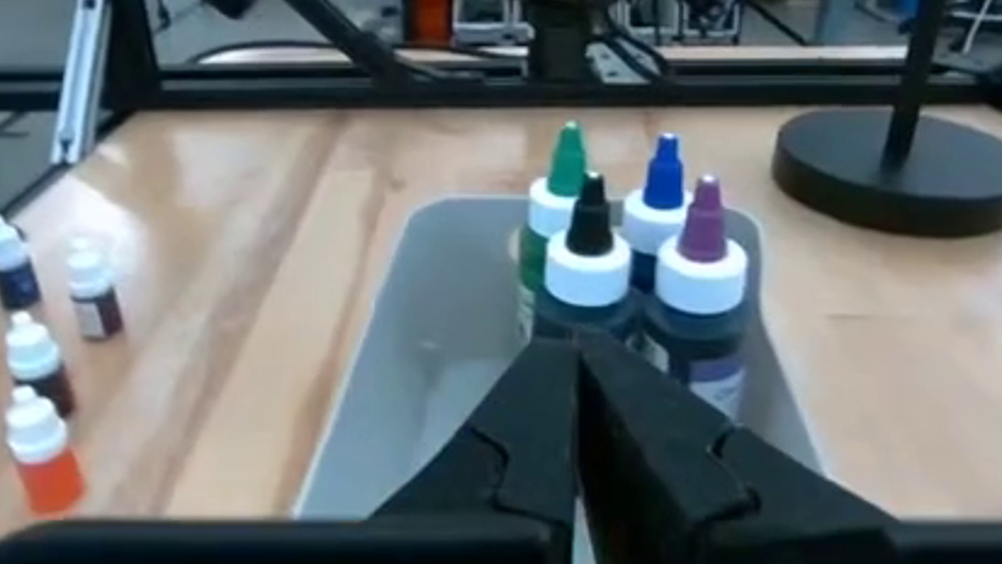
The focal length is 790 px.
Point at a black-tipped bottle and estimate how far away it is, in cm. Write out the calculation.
Pixel: (584, 300)
Edge pixels: (547, 253), (630, 260)
Span in pixels = sqrt((630 - 547)^2 + (260 - 253)^2) = 83 px
True span ≈ 2.6 cm
Depth = focal length * true span / span in pixels = 790 * 2.6 / 83 = 24.7 cm
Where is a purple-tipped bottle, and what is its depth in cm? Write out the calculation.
Pixel: (699, 307)
Edge pixels: (654, 287), (746, 300)
Span in pixels = sqrt((746 - 654)^2 + (300 - 287)^2) = 93 px
True span ≈ 2.8 cm
Depth = focal length * true span / span in pixels = 790 * 2.8 / 93 = 23.8 cm
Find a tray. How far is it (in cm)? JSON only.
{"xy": [434, 356], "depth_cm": 34.5}
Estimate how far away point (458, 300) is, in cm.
34.0
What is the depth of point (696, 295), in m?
0.244
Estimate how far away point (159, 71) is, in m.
0.671
